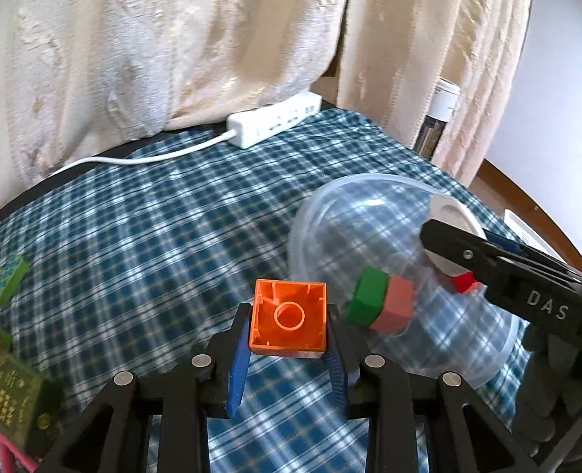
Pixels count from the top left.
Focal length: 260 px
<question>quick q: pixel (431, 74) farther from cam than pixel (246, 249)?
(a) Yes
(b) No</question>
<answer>(a)</answer>
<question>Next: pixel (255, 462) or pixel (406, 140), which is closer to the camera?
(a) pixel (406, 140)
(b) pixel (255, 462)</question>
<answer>(b)</answer>
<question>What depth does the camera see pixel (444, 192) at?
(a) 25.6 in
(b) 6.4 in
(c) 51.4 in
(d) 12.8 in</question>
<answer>(d)</answer>
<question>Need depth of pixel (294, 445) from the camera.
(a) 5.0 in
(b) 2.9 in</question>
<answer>(a)</answer>
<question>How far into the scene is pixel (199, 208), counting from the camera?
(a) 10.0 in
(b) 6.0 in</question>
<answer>(a)</answer>
